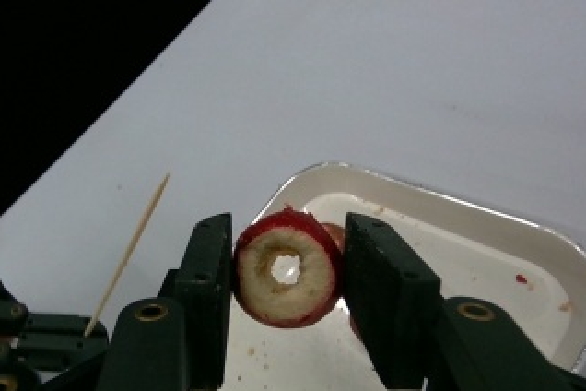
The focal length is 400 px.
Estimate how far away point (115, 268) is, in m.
0.296
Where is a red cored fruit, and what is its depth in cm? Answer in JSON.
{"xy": [284, 246], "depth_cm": 8.6}
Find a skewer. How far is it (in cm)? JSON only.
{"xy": [157, 192], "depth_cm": 31.7}
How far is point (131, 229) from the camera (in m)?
0.314
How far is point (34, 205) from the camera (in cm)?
43.5
